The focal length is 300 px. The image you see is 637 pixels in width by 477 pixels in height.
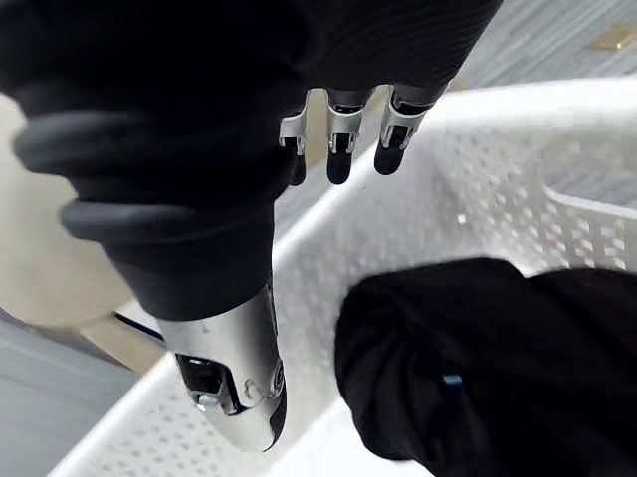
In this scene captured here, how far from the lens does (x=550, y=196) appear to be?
0.189 meters

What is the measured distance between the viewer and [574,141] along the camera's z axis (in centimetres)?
15.6

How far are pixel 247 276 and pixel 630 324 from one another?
134 mm

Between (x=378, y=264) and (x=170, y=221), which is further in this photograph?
(x=378, y=264)

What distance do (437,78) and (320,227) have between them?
0.147 meters

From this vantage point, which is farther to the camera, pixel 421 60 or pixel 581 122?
pixel 581 122

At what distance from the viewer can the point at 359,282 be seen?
25.5 cm

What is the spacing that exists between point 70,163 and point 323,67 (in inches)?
2.14

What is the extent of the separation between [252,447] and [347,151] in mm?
148

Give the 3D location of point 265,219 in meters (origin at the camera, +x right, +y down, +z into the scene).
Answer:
(-0.010, -0.007, 0.067)

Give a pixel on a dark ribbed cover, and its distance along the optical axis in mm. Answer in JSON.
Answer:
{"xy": [168, 129], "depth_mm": 46}

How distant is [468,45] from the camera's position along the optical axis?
0.076 meters

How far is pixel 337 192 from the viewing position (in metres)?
0.229

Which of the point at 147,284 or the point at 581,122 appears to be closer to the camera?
the point at 147,284

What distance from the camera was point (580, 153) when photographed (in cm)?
15.8

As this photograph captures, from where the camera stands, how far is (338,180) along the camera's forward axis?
0.183 metres

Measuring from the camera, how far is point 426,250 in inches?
10.23

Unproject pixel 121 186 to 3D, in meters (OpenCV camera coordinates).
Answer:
(-0.033, -0.011, 0.052)
